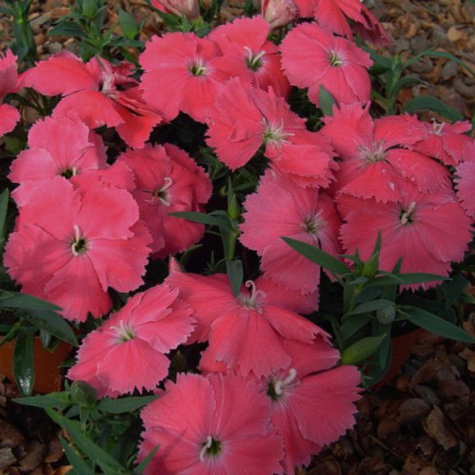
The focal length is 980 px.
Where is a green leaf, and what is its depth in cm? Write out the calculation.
Pixel: (407, 279)
Edge pixels: (367, 285), (448, 277)
Apparent span = √((448 - 367)² + (285 - 277)²) = 81 px
Actual span ≈ 2.1 cm
Distance from the camera = focal length × actual span / apparent span = 980 × 2.1 / 81 = 25.4 cm
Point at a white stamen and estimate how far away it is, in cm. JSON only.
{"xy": [253, 297], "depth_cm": 25.6}
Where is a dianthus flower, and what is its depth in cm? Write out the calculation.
Pixel: (245, 304)
Edge pixels: (167, 279), (312, 311)
Apparent span = √((312 - 167)² + (311 - 279)²) = 148 px
Actual span ≈ 3.8 cm
Distance from the camera = focal length × actual span / apparent span = 980 × 3.8 / 148 = 25.2 cm
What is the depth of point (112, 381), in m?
0.234
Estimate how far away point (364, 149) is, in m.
0.277
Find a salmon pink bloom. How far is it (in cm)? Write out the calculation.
Pixel: (244, 322)
Edge pixels: (168, 279), (327, 339)
Apparent span = √((327 - 168)² + (339 - 279)²) = 170 px
Actual span ≈ 4.2 cm
Distance from the camera = focal length × actual span / apparent span = 980 × 4.2 / 170 = 24.2 cm
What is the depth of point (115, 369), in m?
0.235
